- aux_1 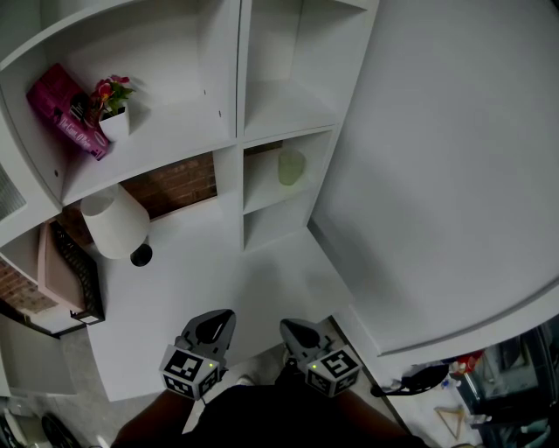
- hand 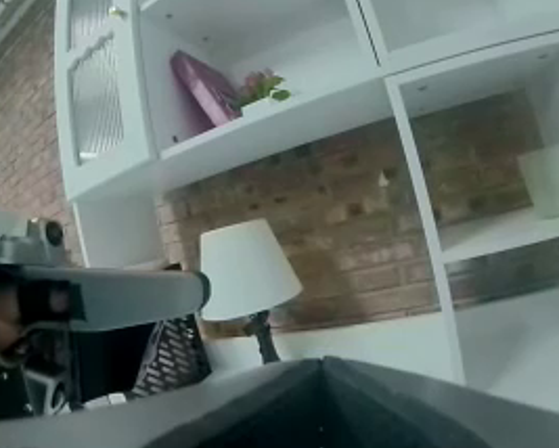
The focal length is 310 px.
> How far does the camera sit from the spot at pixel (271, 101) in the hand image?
0.589 meters.
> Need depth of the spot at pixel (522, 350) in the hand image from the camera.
0.448 meters.
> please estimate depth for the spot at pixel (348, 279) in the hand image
0.750 meters.
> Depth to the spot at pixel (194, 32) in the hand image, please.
0.665 meters.
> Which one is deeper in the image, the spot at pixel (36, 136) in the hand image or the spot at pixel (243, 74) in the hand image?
The spot at pixel (36, 136) in the hand image.
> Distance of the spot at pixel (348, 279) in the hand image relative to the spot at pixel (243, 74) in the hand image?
0.560 meters.
